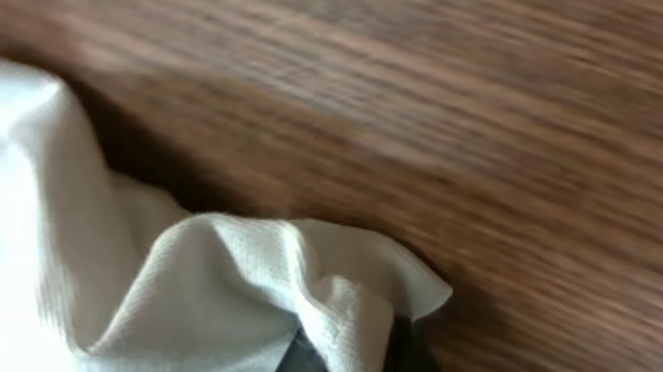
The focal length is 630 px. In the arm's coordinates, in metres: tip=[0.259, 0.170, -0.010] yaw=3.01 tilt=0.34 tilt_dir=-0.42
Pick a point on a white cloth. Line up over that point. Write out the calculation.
White cloth: at (18, 318)
Going straight down, the gripper lands at: (368, 344)
Offset right in the image ≈ -0.051 m
Offset up in the image ≈ 0.003 m
Image right, in the arm's axes = (cos(yaw), sin(yaw)) = (cos(3.01), sin(3.01)) = (-0.991, 0.131)
Image up, in the arm's axes = (-sin(yaw), cos(yaw)) = (-0.131, -0.991)
Move = offset right · image right + offset up · image up = -0.051 · (-0.991, 0.131) + 0.003 · (-0.131, -0.991) = (0.050, -0.010) m
Goal = tip + move = (0.259, 0.170) + (0.050, -0.010) = (0.309, 0.160) m
Distance to move = √(0.050² + (-0.010)²) = 0.051 m
Lined up before the move (within 0.02 m)? 0.051 ≥ 0.02, so no
